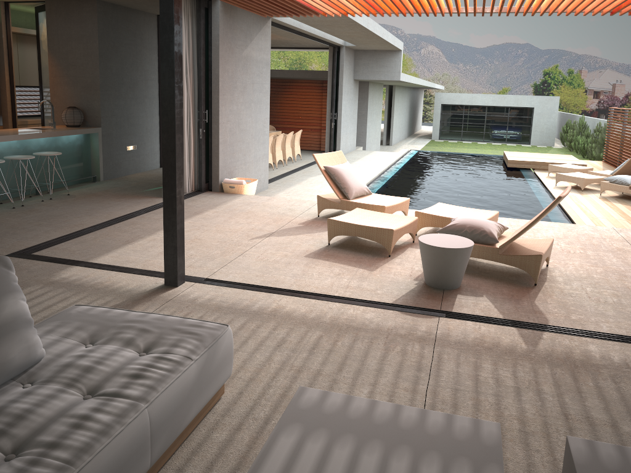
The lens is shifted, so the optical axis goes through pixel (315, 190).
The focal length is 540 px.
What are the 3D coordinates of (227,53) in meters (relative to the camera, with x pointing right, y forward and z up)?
(-1.38, 8.58, 2.17)

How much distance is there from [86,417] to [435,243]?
3.26 metres

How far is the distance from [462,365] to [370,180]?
908 cm

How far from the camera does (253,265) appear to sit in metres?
5.13

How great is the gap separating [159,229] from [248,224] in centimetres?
105

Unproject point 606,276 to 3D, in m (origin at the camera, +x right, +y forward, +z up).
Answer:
(2.75, 5.15, -0.81)

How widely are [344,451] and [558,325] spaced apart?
8.31 ft

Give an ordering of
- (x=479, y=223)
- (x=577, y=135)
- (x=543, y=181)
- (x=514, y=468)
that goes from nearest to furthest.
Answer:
(x=514, y=468) → (x=479, y=223) → (x=543, y=181) → (x=577, y=135)

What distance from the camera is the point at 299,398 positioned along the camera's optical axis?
2.46 m

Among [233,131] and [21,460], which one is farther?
[233,131]

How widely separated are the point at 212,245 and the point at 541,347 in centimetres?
338

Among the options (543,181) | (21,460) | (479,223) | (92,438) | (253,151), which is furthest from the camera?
(543,181)

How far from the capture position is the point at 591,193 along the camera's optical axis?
1156 cm

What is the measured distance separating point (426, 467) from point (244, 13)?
27.1 feet

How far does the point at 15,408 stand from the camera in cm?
204

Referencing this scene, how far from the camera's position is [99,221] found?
21.4 ft

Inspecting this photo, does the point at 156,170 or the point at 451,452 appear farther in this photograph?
the point at 156,170

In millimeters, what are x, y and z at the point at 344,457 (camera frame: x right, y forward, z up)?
(109, 2074, -1016)

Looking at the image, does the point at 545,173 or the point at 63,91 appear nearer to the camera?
the point at 63,91

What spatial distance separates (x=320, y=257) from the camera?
5467 millimetres

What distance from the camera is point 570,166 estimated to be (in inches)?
543

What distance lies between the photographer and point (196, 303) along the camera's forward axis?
414 cm

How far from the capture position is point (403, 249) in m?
5.84
